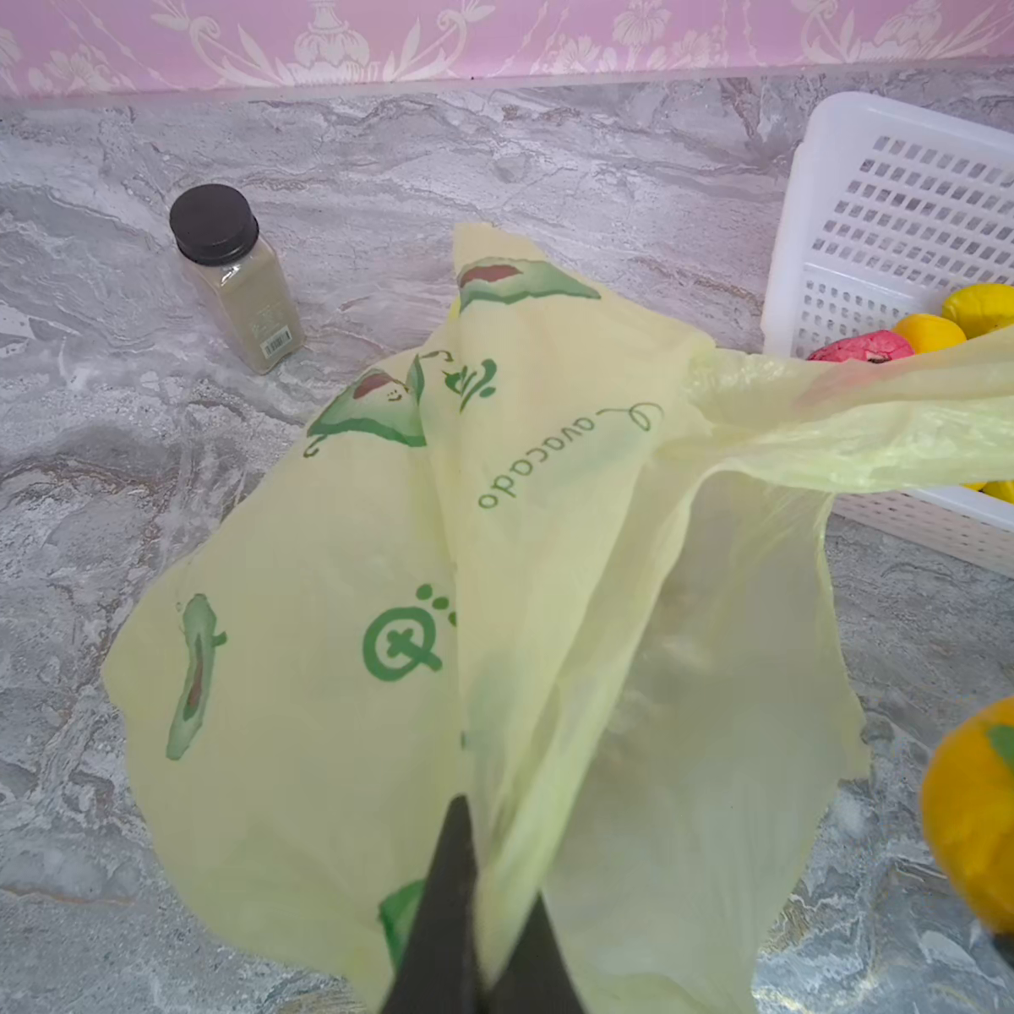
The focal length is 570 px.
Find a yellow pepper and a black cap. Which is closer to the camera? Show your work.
Yellow pepper: at (982, 308), depth ≈ 39.6 cm
Black cap: at (210, 216), depth ≈ 30.4 cm
Depths: 30.4 < 39.6
Closer: black cap
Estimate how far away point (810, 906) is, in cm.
29.8
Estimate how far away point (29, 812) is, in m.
0.293
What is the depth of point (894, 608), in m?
0.358
